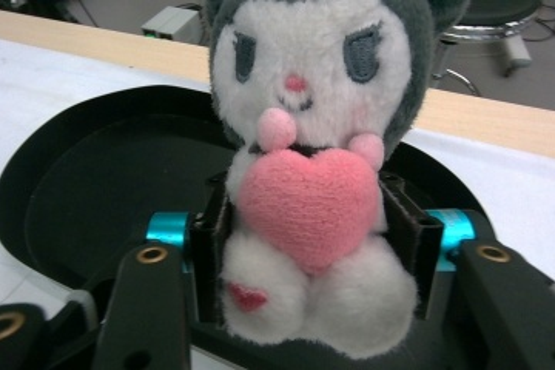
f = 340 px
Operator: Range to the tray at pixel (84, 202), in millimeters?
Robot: 230 millimeters
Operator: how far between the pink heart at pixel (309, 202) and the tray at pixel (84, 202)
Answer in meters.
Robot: 0.21 meters
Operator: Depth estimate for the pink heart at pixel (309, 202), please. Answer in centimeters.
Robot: 7 centimeters
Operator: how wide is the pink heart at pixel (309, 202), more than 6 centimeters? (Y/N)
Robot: N
